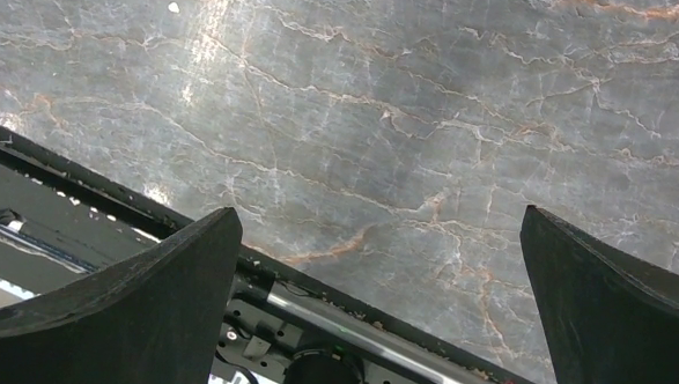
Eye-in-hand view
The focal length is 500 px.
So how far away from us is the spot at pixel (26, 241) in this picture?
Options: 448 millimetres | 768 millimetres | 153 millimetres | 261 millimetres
448 millimetres
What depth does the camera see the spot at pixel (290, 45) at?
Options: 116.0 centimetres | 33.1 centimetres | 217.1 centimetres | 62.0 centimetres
33.1 centimetres
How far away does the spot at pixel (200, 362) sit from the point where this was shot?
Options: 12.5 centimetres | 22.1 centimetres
12.5 centimetres
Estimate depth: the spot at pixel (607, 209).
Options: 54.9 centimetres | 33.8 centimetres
33.8 centimetres
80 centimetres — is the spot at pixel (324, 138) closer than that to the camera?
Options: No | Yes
Yes
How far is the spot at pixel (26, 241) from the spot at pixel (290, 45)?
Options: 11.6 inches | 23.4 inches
11.6 inches
